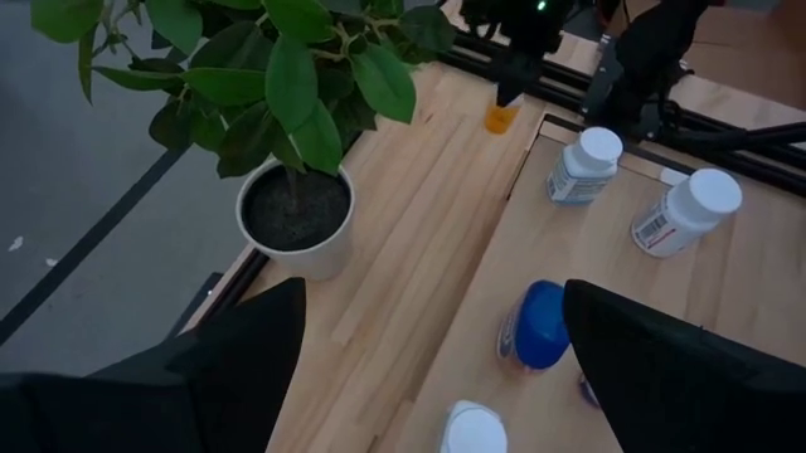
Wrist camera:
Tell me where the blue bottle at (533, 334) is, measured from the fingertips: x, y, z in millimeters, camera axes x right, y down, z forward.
(82, 56, 185)
